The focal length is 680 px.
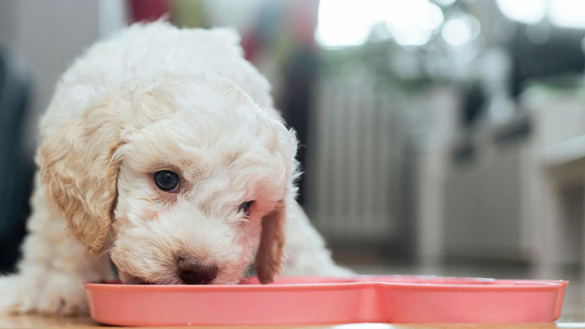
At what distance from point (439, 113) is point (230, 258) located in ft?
17.8

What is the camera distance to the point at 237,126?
133cm

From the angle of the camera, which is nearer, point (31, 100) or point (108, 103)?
point (108, 103)

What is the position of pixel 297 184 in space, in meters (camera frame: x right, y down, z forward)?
(0.01, 0.05, 1.67)

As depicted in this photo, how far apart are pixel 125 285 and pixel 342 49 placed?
5790 mm

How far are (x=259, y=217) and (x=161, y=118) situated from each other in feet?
1.11

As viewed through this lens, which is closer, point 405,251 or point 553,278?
point 553,278

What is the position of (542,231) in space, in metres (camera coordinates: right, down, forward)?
(1.60, 0.43, 4.46)

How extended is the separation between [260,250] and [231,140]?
40 centimetres

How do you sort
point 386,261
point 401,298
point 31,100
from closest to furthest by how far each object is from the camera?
point 401,298 → point 31,100 → point 386,261

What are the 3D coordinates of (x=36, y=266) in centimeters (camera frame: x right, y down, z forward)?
(-65, 26, 170)

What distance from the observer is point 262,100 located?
1710 millimetres

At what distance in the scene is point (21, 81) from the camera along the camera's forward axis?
3.76 m

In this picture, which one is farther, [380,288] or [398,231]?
[398,231]

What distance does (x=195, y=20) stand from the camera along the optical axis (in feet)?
13.7

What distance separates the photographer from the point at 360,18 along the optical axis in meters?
6.78

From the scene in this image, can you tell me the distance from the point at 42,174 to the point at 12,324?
0.35 metres

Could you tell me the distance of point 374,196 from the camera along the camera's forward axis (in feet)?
22.9

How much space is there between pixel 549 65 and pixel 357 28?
1826 mm

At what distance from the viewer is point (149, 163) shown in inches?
53.1

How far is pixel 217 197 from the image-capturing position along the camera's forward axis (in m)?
1.35

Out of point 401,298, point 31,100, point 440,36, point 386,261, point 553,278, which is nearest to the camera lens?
point 401,298

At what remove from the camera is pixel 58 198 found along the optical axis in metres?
1.46
